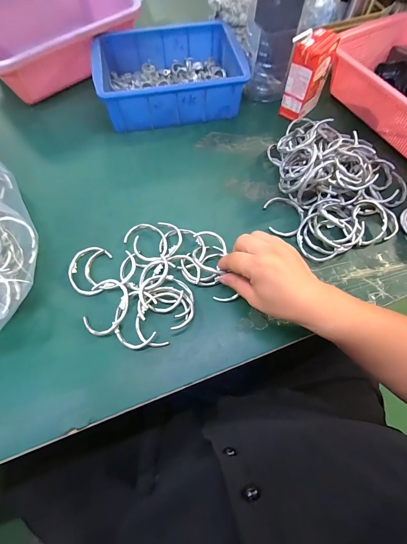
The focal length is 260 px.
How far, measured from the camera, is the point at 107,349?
30.7cm

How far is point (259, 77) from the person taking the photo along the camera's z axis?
0.473m

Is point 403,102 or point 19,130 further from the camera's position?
point 19,130

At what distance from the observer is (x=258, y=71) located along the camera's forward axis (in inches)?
18.42

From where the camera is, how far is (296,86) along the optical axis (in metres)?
0.427

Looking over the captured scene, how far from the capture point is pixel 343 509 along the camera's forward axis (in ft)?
0.496

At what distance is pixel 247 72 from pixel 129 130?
8.35 inches

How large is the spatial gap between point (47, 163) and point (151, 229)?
22.0 cm

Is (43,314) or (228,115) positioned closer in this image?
(43,314)

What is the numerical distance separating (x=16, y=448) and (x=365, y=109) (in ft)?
2.203

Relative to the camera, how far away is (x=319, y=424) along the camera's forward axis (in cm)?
23.0

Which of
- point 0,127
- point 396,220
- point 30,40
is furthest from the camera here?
point 30,40

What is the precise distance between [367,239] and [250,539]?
1.213 ft

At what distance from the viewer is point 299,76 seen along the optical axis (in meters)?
0.414

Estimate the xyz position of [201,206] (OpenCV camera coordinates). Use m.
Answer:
(-0.003, -0.099, 0.399)

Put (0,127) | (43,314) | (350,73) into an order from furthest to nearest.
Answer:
(0,127) → (350,73) → (43,314)

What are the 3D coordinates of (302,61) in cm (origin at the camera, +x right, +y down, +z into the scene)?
(14.7, -31.3, 39.4)

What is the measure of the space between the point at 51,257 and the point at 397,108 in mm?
542

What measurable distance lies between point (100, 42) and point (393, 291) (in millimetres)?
610

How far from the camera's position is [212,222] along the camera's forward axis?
0.387 meters

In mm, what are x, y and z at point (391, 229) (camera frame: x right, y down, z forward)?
(268, -61, 377)

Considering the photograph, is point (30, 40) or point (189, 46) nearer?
point (189, 46)

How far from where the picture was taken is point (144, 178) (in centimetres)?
41.7
